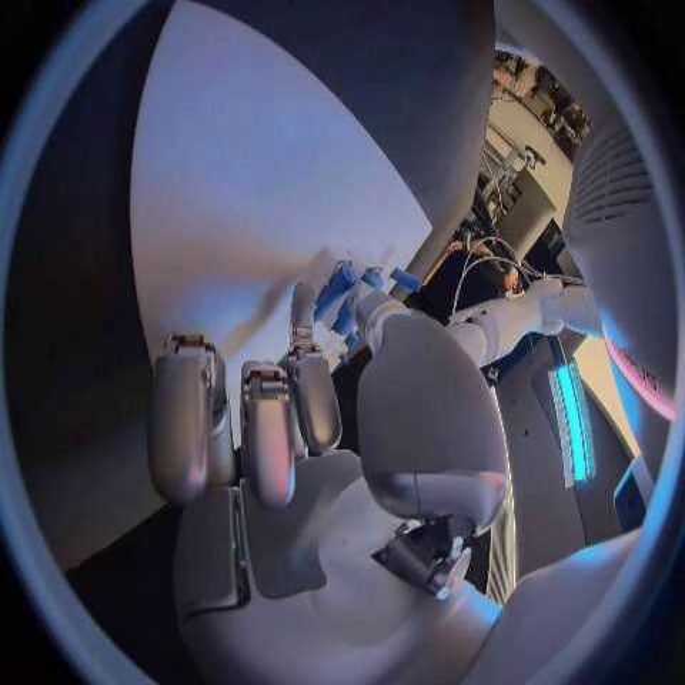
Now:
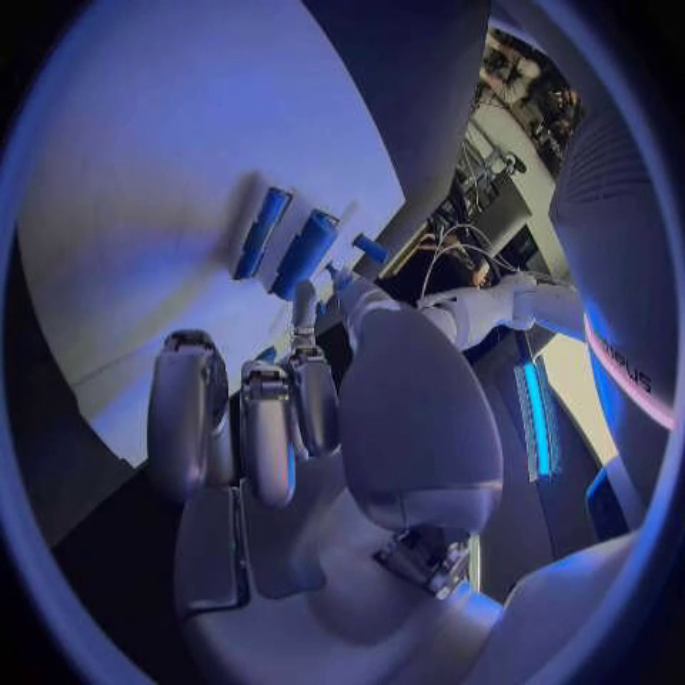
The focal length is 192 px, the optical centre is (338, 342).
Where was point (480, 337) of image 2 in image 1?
[511, 346]
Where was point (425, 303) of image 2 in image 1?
[457, 319]
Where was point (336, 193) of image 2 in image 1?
[376, 243]
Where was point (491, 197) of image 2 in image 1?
[514, 197]
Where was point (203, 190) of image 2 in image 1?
[287, 266]
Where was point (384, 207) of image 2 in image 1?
[414, 240]
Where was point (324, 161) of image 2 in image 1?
[368, 225]
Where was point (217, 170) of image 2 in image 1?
[297, 251]
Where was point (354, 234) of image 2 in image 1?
[391, 270]
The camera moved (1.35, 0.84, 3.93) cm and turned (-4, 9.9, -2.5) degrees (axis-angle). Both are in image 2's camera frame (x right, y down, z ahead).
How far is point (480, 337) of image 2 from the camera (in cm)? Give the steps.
Match in image 1: (511, 346)
Lens distortion: too large to triangulate
Depth by eye: about 35.7 cm
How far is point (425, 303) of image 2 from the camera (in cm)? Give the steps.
Match in image 1: (457, 319)
Lens distortion: too large to triangulate
Depth by eye: about 36.9 cm
